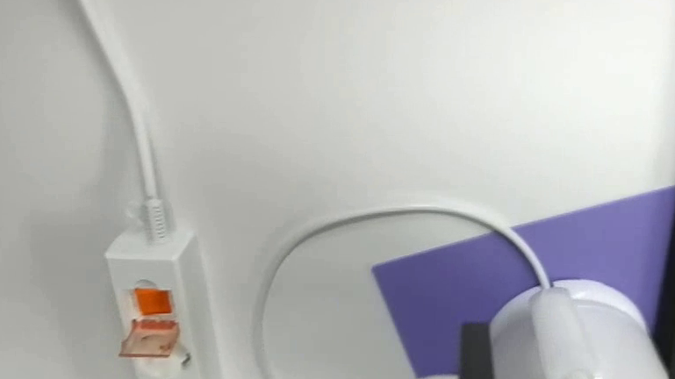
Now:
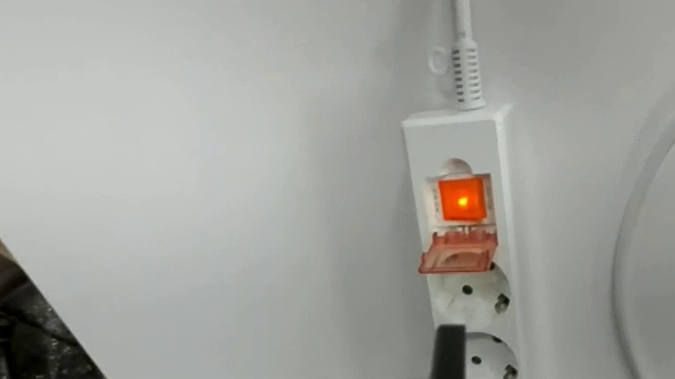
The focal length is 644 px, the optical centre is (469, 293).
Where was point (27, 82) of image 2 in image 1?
out of view
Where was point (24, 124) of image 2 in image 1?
out of view
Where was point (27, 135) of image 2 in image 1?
out of view
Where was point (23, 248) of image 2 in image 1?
out of view
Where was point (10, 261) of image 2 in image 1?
out of view
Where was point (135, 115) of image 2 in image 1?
out of view
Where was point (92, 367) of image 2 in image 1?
out of view
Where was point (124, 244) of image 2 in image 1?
out of view
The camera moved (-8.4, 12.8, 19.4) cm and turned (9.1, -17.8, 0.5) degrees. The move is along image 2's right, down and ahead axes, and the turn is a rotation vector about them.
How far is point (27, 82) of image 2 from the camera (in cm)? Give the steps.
Match in image 1: out of view, so can't triangulate
Estimated depth ≈ 37.2 cm
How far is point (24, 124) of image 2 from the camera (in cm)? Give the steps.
Match in image 1: out of view, so can't triangulate
Estimated depth ≈ 38.3 cm
